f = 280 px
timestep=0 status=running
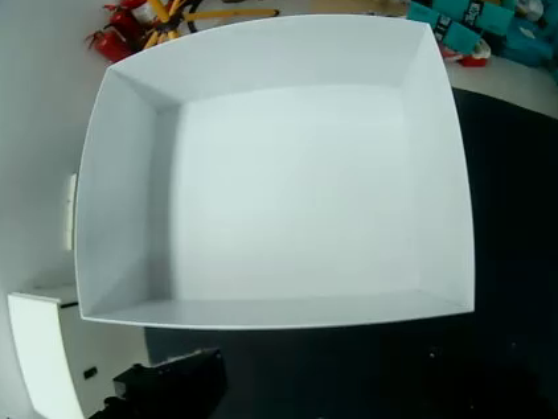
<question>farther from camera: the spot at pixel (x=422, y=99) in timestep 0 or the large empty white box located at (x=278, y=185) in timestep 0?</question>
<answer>the large empty white box located at (x=278, y=185) in timestep 0</answer>
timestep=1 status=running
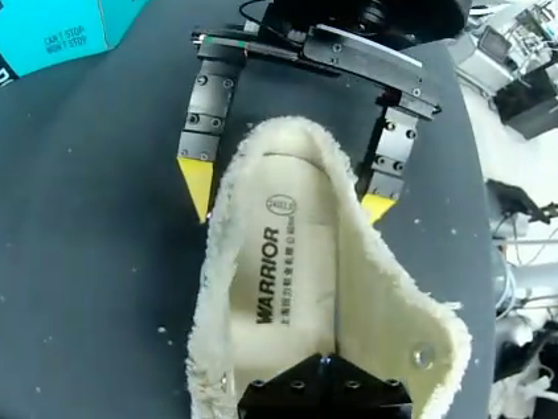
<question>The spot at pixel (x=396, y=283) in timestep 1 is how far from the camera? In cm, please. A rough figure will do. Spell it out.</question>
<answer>ten centimetres</answer>
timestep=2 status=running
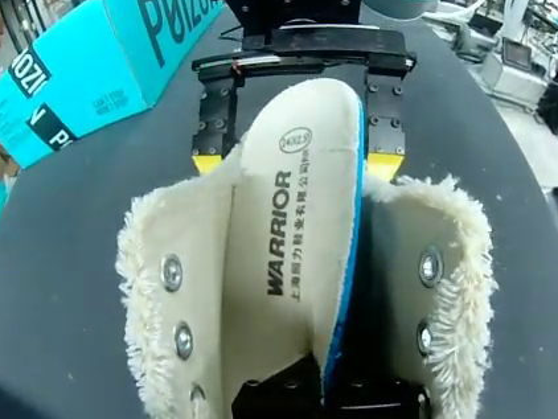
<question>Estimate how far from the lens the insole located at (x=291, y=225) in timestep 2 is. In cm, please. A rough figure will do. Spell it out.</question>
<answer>twelve centimetres</answer>
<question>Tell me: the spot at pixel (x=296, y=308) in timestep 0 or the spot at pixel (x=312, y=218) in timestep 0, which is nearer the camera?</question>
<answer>the spot at pixel (x=296, y=308) in timestep 0</answer>
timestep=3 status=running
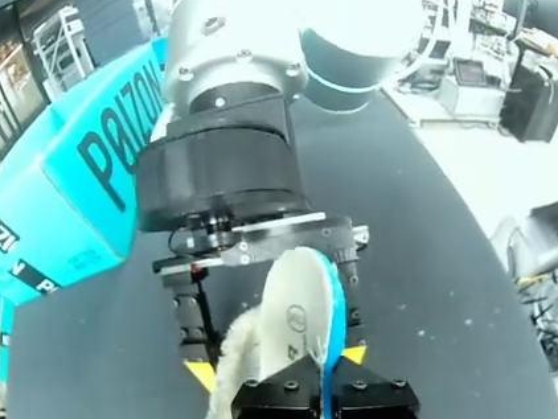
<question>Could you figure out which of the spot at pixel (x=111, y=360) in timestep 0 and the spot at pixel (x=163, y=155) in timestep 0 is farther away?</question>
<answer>the spot at pixel (x=111, y=360) in timestep 0</answer>
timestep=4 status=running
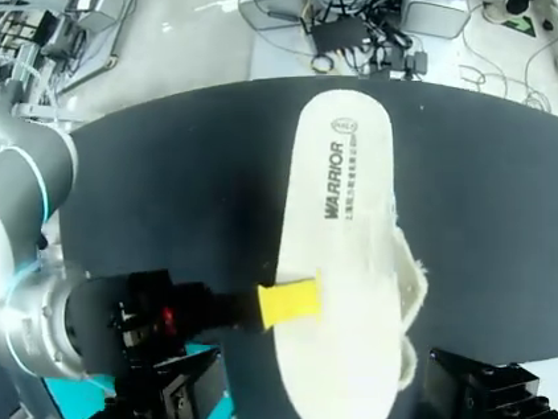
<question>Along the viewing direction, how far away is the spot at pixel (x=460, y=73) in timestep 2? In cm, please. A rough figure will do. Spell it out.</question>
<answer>twenty-eight centimetres</answer>
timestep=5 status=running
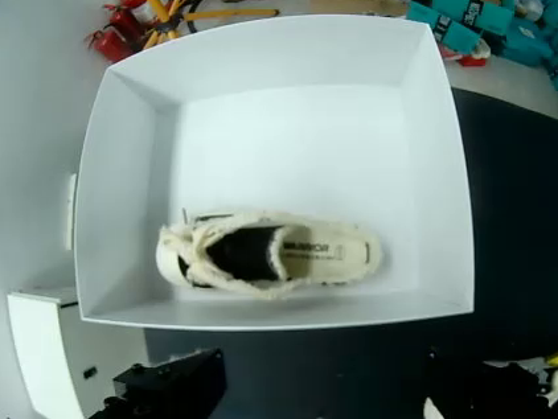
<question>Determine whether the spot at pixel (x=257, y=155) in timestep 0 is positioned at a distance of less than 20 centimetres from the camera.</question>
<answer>no</answer>
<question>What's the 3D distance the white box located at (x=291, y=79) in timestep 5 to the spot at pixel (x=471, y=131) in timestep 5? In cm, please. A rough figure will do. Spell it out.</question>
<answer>twenty-seven centimetres</answer>
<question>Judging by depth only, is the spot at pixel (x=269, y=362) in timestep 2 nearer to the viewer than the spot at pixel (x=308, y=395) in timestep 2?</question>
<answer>no</answer>
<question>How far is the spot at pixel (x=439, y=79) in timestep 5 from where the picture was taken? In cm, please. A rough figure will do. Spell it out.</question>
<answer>twenty-two centimetres</answer>
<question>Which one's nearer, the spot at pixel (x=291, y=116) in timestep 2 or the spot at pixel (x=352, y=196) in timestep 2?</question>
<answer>the spot at pixel (x=352, y=196) in timestep 2</answer>
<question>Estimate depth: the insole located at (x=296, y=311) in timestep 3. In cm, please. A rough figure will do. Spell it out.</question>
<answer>twelve centimetres</answer>
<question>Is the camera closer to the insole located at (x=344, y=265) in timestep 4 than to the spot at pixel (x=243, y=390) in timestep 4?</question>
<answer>yes</answer>
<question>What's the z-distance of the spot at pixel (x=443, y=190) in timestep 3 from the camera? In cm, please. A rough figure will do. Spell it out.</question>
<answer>twenty-seven centimetres</answer>
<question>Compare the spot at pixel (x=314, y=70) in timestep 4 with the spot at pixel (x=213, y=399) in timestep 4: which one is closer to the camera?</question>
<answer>the spot at pixel (x=213, y=399) in timestep 4</answer>
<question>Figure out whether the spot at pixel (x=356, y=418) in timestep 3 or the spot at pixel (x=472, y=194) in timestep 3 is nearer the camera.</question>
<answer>the spot at pixel (x=356, y=418) in timestep 3</answer>
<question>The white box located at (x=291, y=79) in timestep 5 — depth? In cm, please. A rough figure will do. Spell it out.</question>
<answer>thirty-six centimetres</answer>
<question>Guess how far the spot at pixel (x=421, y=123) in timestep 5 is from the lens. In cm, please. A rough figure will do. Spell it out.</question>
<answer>twenty-eight centimetres</answer>
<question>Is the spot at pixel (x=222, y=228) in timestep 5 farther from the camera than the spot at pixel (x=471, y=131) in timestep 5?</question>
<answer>no</answer>
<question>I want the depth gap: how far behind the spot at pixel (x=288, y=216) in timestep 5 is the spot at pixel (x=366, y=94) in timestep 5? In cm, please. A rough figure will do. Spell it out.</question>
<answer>nine centimetres</answer>
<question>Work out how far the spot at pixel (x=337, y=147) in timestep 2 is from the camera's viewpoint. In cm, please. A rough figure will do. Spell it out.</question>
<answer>twelve centimetres</answer>
